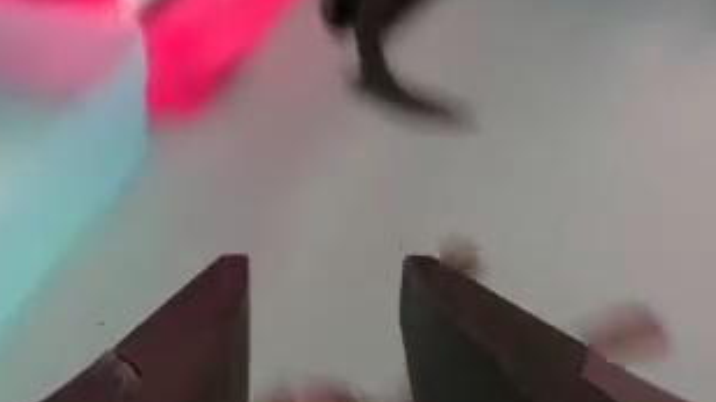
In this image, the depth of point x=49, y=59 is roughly 39.4 centimeters.
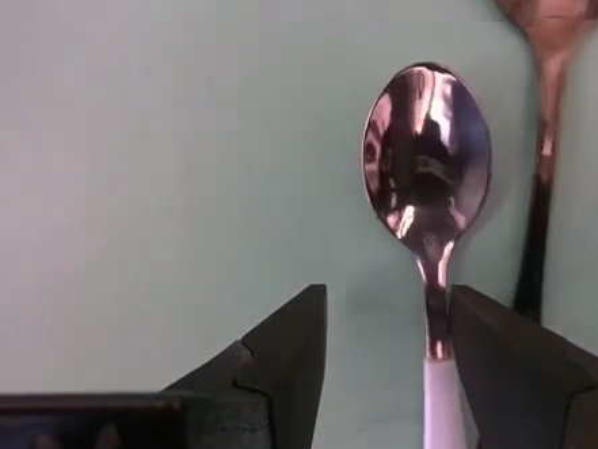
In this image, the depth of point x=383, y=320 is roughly 11.6 centimeters.
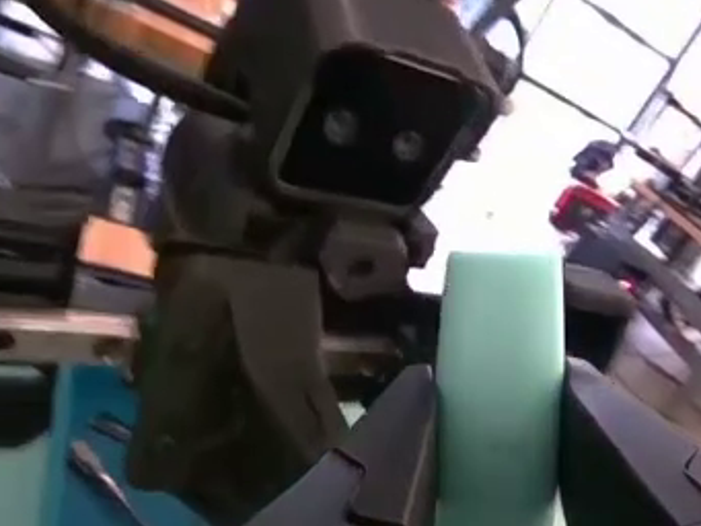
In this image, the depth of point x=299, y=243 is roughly 16.5 centimeters.
